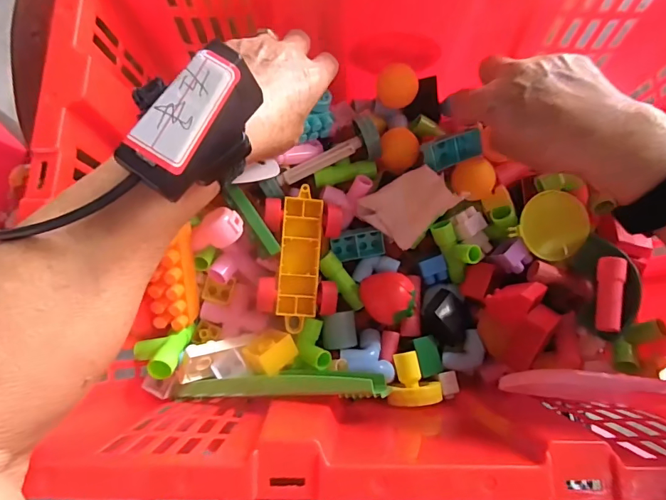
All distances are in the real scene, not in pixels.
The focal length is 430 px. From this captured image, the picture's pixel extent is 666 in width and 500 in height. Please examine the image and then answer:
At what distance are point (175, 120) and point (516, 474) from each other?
0.241 meters

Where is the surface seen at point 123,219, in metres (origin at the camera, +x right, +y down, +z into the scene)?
(-0.107, -0.016, 0.221)

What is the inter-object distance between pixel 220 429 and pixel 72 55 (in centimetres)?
26.1

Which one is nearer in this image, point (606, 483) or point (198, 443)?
point (606, 483)

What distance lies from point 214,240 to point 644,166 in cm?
28.1

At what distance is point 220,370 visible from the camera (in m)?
0.355

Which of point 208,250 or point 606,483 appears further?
point 208,250

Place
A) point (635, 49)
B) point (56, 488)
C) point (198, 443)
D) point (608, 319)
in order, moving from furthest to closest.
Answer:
point (635, 49)
point (608, 319)
point (198, 443)
point (56, 488)

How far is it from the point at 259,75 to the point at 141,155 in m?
0.110

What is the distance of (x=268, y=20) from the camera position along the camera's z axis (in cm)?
34.6

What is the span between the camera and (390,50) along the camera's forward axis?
14.85 inches

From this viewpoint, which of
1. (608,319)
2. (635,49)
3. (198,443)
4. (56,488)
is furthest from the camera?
(635,49)

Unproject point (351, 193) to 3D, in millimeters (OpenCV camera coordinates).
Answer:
(16, -50, 378)

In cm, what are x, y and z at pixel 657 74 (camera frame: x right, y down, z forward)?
(26.4, -14.3, 35.2)

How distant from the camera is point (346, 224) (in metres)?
0.392

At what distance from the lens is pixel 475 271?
370 mm

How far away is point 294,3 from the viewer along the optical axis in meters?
0.330

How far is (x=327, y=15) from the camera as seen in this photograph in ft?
1.096

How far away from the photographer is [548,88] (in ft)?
0.887

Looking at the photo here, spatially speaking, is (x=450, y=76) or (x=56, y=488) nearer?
(x=56, y=488)

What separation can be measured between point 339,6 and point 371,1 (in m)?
0.025

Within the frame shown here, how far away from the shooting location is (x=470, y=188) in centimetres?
37.5

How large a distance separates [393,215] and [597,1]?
0.718 ft
